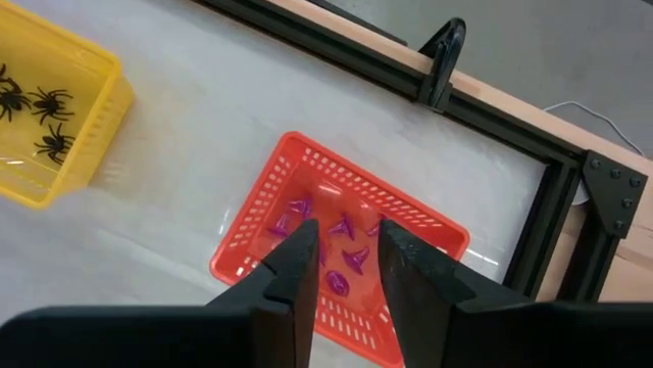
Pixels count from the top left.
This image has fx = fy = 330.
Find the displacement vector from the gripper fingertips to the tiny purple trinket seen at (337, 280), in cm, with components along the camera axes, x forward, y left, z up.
17.4, 0.0, -6.5
